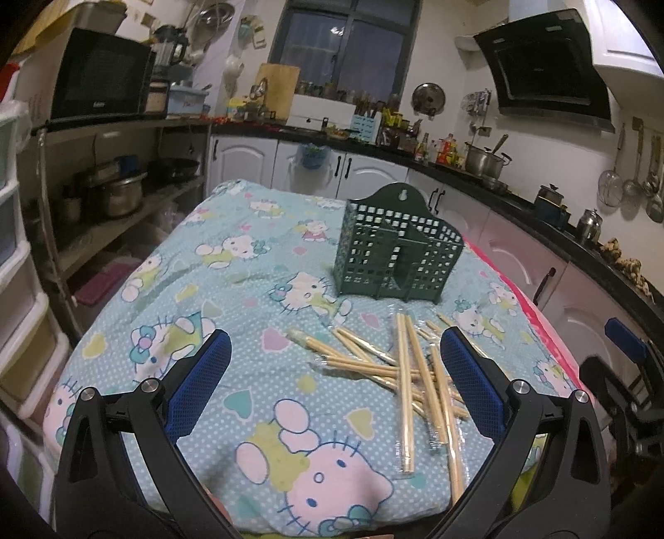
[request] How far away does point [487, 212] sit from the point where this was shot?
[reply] 79.7 cm.
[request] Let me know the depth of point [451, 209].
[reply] 103.5 cm.
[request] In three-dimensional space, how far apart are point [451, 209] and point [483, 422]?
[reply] 112.6 cm.
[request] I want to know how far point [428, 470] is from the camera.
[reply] 15.3 cm.
